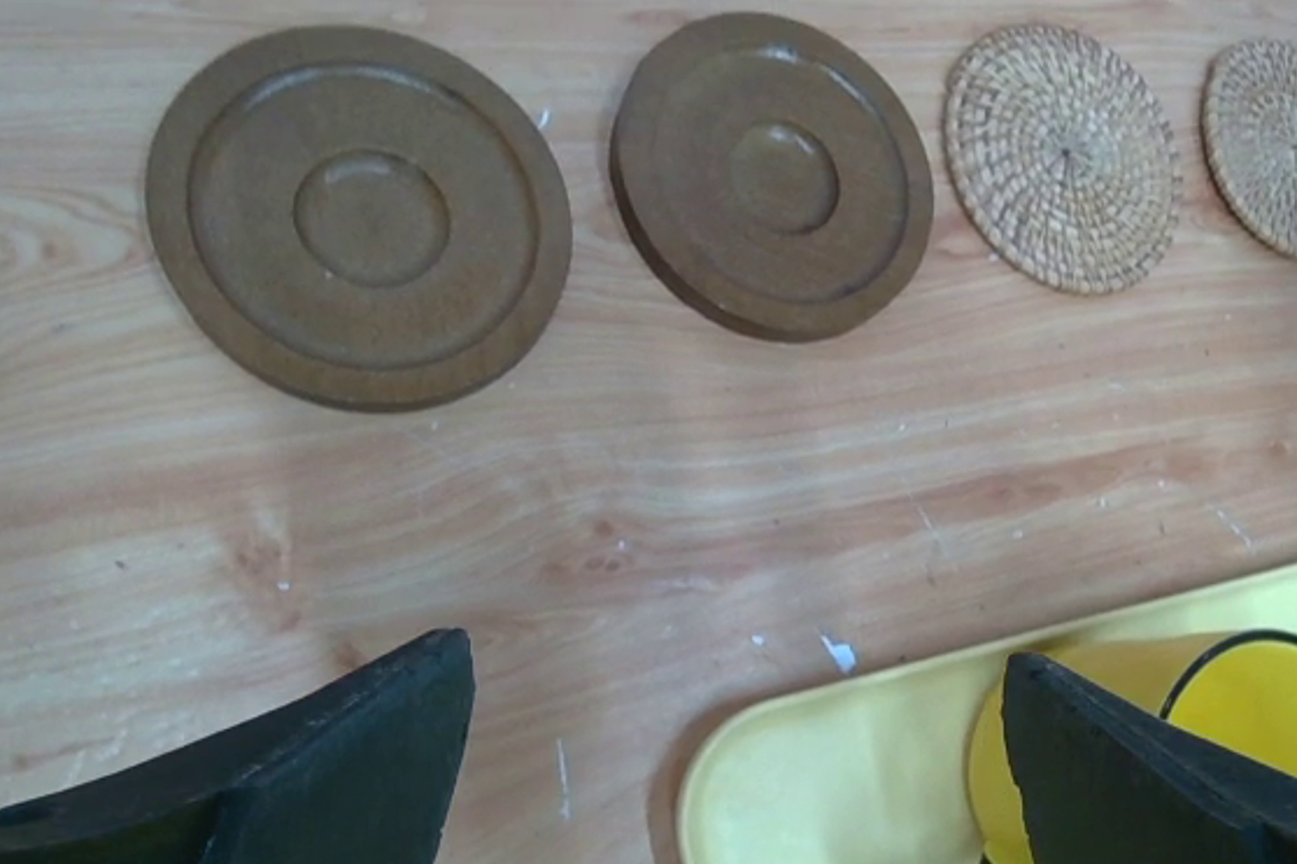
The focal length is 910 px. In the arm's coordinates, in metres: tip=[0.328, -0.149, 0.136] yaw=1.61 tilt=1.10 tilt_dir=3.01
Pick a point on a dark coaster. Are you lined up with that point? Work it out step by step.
Dark coaster: pixel (359, 203)
Spot straight below the gripper: (604, 690)
Error right in the picture ≈ -0.078 m
Error up in the picture ≈ 0.130 m
Picture right, in the arm's axes = (cos(yaw), sin(yaw)) = (cos(1.61), sin(1.61)) = (-0.039, 0.999)
Picture up, in the arm's axes = (-sin(yaw), cos(yaw)) = (-0.999, -0.039)
Move = error right × picture right + error up × picture up = -0.078 × (-0.039, 0.999) + 0.130 × (-0.999, -0.039) = (-0.127, -0.083) m
Goal = tip + move = (0.328, -0.149) + (-0.127, -0.083) = (0.201, -0.232) m
Distance to move = √((-0.127)² + (-0.083)²) = 0.152 m
Lined up (within 0.02 m)? 0.152 ≥ 0.02, so no
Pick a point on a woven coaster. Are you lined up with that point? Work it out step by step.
Woven coaster: pixel (1058, 136)
Spot straight below the gripper: (604, 690)
Error right in the picture ≈ 0.158 m
Error up in the picture ≈ 0.211 m
Picture right, in the arm's axes = (cos(yaw), sin(yaw)) = (cos(1.61), sin(1.61)) = (-0.039, 0.999)
Picture up, in the arm's axes = (-sin(yaw), cos(yaw)) = (-0.999, -0.039)
Move = error right × picture right + error up × picture up = 0.158 × (-0.039, 0.999) + 0.211 × (-0.999, -0.039) = (-0.217, 0.150) m
Goal = tip + move = (0.328, -0.149) + (-0.217, 0.150) = (0.111, 0.001) m
Distance to move = √((-0.217)² + 0.150²) = 0.264 m
Lined up (within 0.02 m)? 0.264 ≥ 0.02, so no
